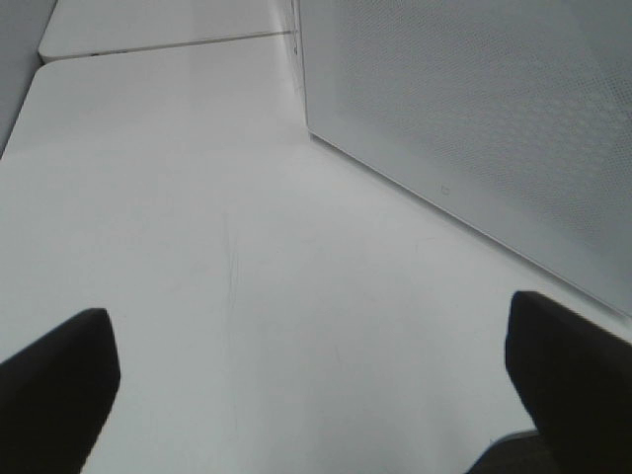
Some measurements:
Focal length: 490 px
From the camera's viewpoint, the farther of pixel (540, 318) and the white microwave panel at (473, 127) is the white microwave panel at (473, 127).
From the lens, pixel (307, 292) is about 16.3 inches away.
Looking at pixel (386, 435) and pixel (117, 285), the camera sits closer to pixel (386, 435).
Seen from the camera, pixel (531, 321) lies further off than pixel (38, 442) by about 0.8 inches.
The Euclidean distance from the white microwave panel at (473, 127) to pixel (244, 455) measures 11.2 inches.
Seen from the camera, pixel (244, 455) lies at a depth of 13.3 inches.
